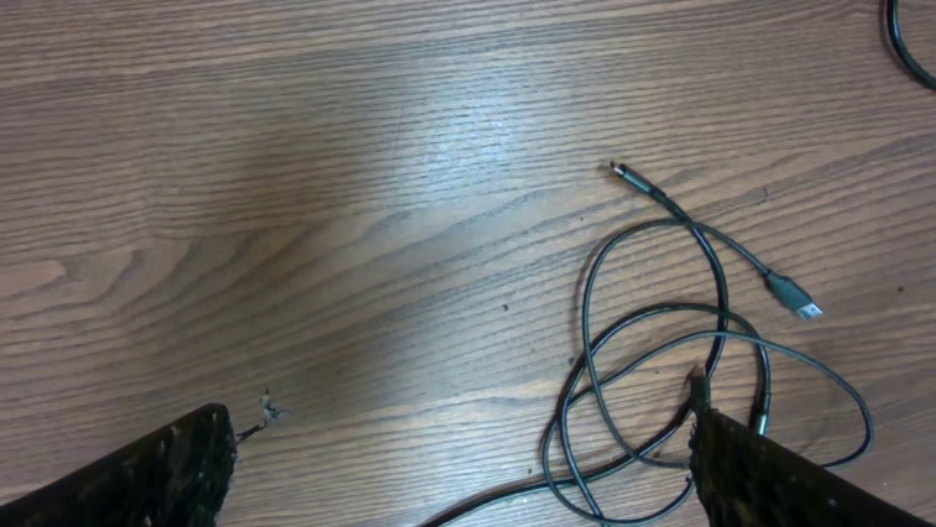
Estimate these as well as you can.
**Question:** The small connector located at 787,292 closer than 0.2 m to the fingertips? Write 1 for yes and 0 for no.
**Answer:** 0

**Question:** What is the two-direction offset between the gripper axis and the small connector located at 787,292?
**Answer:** 0.212 m to the right and 0.083 m down

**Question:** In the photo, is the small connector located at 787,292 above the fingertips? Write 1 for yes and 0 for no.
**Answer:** 1

